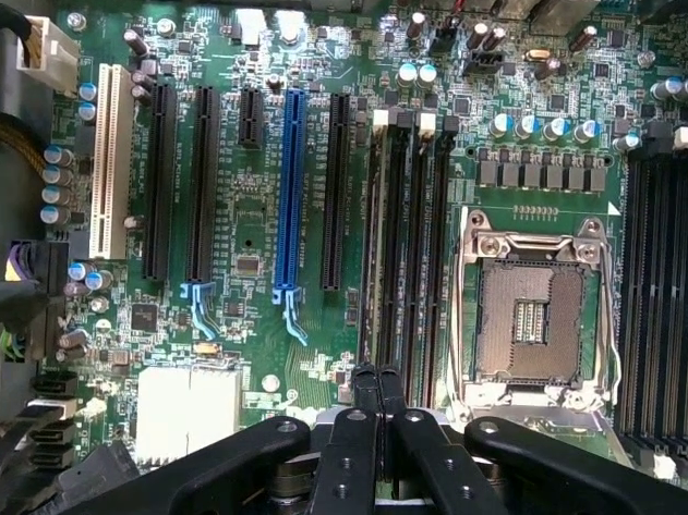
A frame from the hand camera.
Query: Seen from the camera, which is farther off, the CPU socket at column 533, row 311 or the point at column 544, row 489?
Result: CPU socket at column 533, row 311
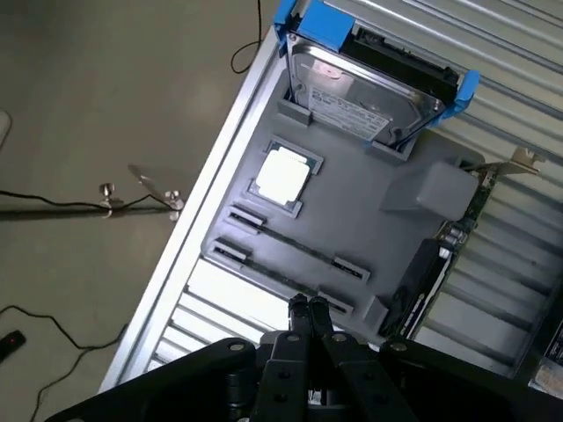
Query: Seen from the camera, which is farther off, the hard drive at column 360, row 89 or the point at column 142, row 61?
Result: point at column 142, row 61
